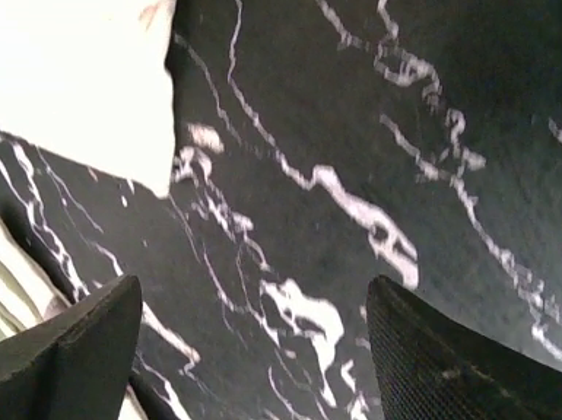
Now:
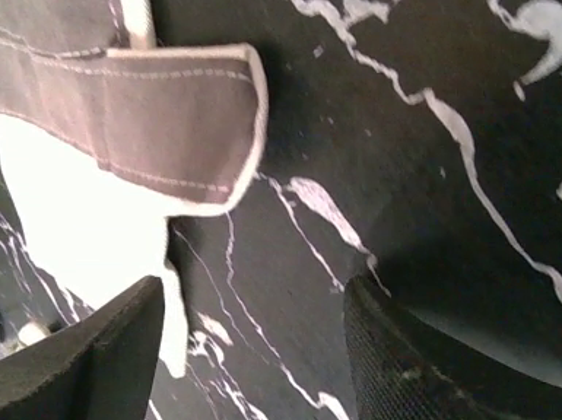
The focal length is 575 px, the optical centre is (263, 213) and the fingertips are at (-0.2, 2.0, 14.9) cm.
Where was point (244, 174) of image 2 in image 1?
out of view
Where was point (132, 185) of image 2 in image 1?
out of view
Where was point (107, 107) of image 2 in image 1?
out of view
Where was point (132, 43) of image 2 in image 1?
out of view
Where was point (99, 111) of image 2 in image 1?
out of view
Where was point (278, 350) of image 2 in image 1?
[273, 136]
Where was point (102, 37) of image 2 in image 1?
out of view
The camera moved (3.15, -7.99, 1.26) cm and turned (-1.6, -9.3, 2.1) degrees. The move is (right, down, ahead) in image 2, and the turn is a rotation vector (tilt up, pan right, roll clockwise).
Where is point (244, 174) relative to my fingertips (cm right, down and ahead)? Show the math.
In image 1: out of view, so can't triangulate
Depth ≈ 14.4 cm
Right of the camera = (x − centre x) × depth ÷ focal length = (244 − 263) × 14.4 ÷ 575 = -0.5 cm
Down from the camera = (y − centre y) × depth ÷ focal length = (174 − 213) × 14.4 ÷ 575 = -1.0 cm
From the fingertips = (right, down, depth) − fingertips = (-0.5, -1.0, 14.4) − (-0.2, 2.0, 14.9) = (-0.3, -3.0, -0.5) cm
If I closed now, would that point be between the fingertips? no
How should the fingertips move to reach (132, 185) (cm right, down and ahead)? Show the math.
In image 1: out of view, so can't triangulate
Depth ≈ 18.2 cm
Right of the camera = (x − centre x) × depth ÷ focal length = (132 − 263) × 18.2 ÷ 575 = -4.1 cm
Down from the camera = (y − centre y) × depth ÷ focal length = (185 − 213) × 18.2 ÷ 575 = -0.9 cm
From the fingertips = (right, down, depth) − fingertips = (-4.1, -0.9, 18.2) − (-0.2, 2.0, 14.9) = (-3.9, -2.9, 3.3) cm
If I closed now, would that point be between the fingertips? no
